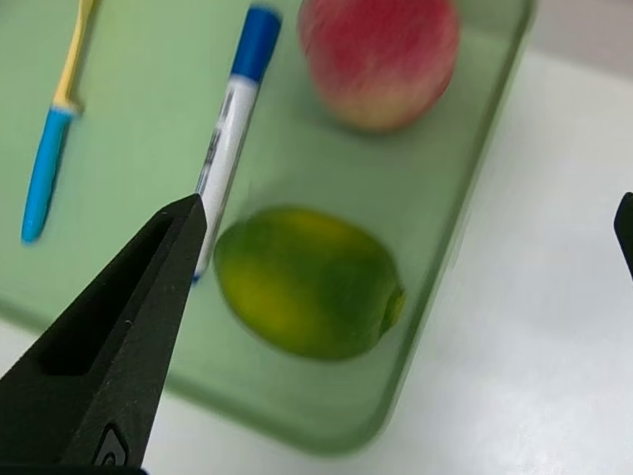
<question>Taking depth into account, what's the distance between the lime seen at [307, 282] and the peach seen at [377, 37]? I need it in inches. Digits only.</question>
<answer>3.9</answer>
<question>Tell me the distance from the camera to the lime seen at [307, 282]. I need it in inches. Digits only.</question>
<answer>8.5</answer>
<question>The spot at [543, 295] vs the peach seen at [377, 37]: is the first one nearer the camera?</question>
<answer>no</answer>
